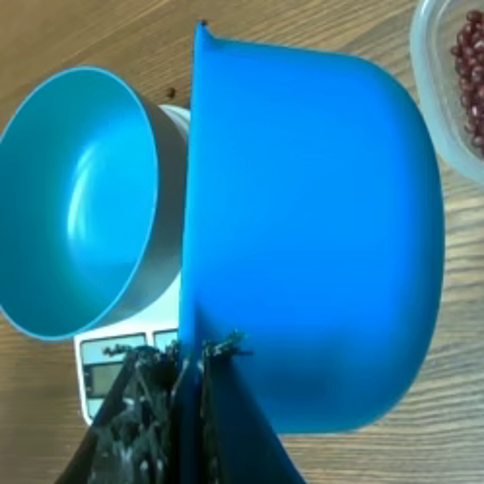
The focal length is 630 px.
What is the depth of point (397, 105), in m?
0.114
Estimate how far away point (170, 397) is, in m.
0.075
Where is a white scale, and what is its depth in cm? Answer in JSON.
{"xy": [148, 329], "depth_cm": 42.4}
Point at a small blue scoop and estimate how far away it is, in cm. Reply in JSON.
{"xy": [311, 276], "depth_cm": 9.7}
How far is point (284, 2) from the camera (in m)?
0.438
